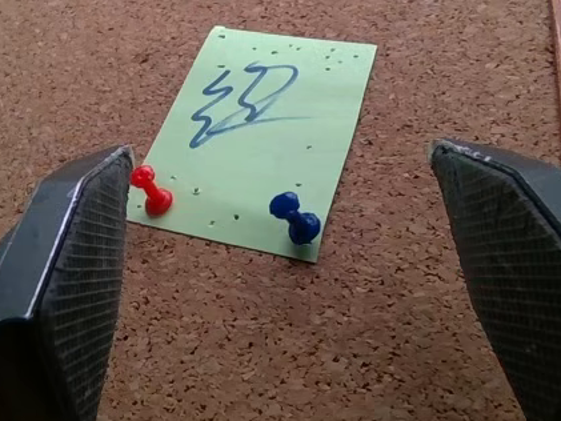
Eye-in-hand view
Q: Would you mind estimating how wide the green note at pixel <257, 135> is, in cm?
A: Maybe 5.3 cm.
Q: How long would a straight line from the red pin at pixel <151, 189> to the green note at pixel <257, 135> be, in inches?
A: I'd say 1.3 in.
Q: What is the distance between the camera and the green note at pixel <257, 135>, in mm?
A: The camera is 144 mm from the green note at pixel <257, 135>.
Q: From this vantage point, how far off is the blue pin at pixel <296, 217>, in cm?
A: 11.7 cm.
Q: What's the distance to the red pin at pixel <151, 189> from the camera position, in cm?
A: The red pin at pixel <151, 189> sits about 12.9 cm away.
